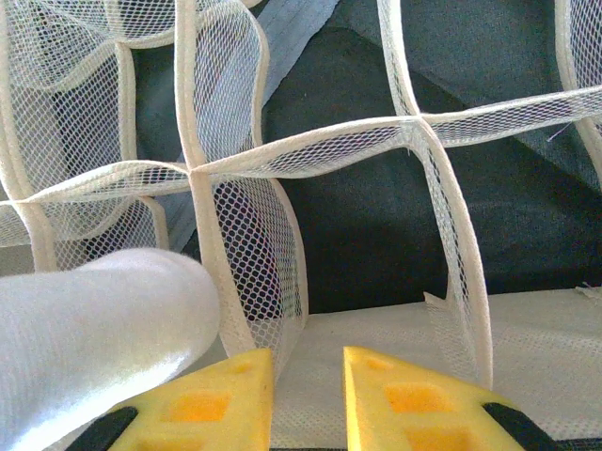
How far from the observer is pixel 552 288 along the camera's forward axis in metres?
0.16

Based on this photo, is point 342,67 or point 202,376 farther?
point 342,67

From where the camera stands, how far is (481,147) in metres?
0.16

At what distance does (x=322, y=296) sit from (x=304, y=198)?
1.97 inches

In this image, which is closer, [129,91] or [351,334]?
[351,334]

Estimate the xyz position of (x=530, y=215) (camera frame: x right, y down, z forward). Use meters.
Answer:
(0.101, -0.004, 0.162)

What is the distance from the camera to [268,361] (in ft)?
0.28

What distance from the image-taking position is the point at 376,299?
0.592ft

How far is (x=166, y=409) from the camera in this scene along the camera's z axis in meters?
0.06

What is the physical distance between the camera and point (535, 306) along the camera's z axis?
15.2 cm

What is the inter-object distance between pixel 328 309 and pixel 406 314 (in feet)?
0.13

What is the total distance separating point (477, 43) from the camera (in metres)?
0.16

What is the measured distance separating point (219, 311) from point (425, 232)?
0.11 metres

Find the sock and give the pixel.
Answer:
(94, 329)

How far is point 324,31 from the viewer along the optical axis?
0.559ft

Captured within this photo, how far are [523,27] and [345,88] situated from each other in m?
0.08

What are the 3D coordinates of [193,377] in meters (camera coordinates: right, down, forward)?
(-0.023, 0.031, 0.075)

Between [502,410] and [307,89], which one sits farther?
[307,89]
